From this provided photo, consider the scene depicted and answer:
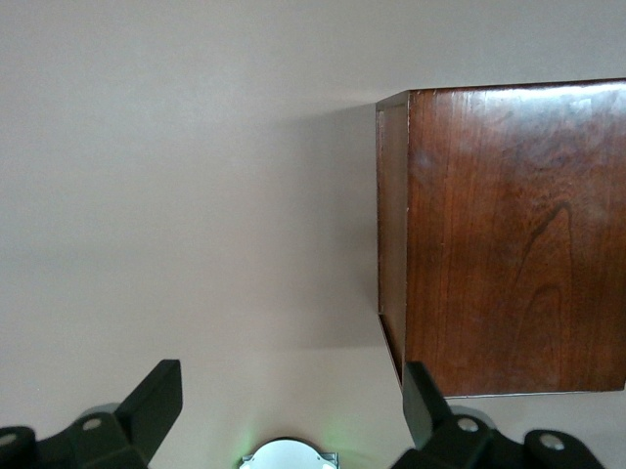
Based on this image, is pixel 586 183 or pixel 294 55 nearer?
pixel 586 183

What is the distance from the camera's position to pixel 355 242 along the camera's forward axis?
23.96 inches

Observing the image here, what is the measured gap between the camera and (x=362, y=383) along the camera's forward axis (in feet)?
2.238

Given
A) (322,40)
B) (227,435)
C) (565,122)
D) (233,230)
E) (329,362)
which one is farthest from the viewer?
(227,435)

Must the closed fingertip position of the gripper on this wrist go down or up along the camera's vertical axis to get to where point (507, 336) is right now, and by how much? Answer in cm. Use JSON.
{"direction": "down", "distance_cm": 4.7}

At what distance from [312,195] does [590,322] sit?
0.388m

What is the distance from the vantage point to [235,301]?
640 millimetres

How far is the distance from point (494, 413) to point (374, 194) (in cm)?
47.7

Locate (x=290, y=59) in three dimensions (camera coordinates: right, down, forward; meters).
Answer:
(-0.037, -0.255, 0.535)

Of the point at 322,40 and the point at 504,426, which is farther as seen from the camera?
the point at 504,426

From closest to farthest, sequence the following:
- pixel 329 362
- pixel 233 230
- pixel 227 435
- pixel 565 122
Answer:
pixel 565 122 → pixel 233 230 → pixel 329 362 → pixel 227 435

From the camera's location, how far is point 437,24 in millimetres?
521

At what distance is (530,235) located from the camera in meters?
0.386

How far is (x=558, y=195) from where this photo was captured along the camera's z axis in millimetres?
374

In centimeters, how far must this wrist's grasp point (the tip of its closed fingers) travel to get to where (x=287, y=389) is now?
56.5

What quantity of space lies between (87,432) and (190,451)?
74.5cm

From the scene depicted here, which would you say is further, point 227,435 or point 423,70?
point 227,435

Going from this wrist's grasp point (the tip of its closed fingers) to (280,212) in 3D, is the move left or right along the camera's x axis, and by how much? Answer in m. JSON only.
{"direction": "left", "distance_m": 0.046}

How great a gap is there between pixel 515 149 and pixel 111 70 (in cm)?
54.1

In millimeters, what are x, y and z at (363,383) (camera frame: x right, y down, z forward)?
(85, 261, 682)

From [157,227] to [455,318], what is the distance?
46.0 cm

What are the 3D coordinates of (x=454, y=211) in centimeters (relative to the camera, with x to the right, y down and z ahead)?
(13.9, -2.7, 38.0)

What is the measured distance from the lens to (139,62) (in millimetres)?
537

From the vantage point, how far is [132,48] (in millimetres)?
532

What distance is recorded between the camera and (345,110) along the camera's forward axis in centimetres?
55.3

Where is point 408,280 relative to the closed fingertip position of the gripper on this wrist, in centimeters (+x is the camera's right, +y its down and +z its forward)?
(10.8, -1.8, 23.7)

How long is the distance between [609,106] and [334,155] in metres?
0.331
